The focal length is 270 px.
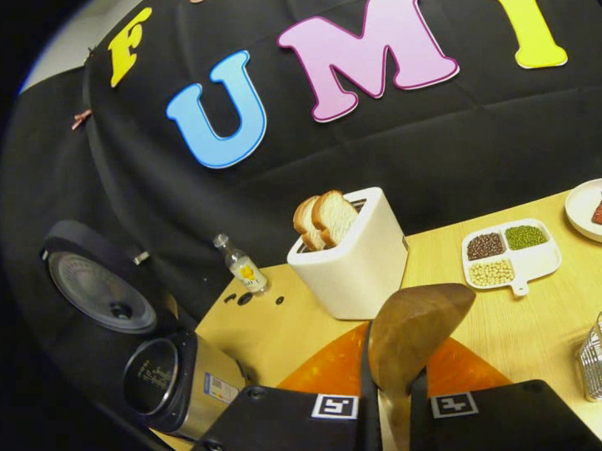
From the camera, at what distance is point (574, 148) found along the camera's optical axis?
389 millimetres

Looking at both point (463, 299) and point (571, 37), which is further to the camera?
point (571, 37)

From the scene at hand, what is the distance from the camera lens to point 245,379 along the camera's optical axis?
40.5cm

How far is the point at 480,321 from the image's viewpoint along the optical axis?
28.3 cm

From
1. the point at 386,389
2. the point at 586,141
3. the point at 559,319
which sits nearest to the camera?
the point at 386,389

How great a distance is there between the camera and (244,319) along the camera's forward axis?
2.114 ft

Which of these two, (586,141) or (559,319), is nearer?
(559,319)

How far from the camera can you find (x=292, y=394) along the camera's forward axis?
0.238 feet

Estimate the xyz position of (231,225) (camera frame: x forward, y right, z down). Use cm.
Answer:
(79.0, -21.1, 0.2)

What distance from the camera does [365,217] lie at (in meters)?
0.404

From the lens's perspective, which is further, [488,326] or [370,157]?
[370,157]

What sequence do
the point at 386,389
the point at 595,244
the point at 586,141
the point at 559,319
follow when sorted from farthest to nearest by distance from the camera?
the point at 586,141 > the point at 595,244 > the point at 559,319 > the point at 386,389

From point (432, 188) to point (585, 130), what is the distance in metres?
0.502

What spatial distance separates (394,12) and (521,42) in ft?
1.077

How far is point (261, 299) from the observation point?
0.684m

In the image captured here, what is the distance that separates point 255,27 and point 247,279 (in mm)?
697

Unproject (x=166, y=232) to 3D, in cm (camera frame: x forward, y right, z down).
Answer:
(87.2, -49.7, 3.7)

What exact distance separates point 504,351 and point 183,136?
2.858ft

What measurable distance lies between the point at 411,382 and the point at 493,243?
0.425 m

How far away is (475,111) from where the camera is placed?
0.460 meters

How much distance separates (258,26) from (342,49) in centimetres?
23.5

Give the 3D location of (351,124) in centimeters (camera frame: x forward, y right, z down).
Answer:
(56.0, 10.4, -26.0)

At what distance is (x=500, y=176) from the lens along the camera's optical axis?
514 mm
